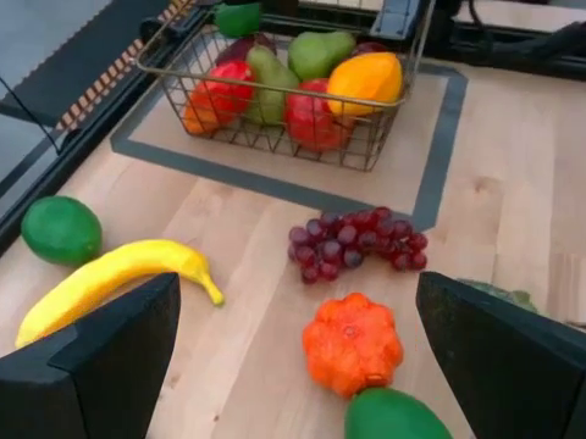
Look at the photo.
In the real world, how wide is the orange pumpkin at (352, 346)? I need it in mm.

69 mm

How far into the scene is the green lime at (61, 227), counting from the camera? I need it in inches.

14.9 in

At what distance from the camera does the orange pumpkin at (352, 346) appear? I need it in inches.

11.5 in

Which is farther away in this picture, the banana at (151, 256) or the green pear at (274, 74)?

The green pear

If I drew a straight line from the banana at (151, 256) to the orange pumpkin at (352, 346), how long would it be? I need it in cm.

20.4 cm

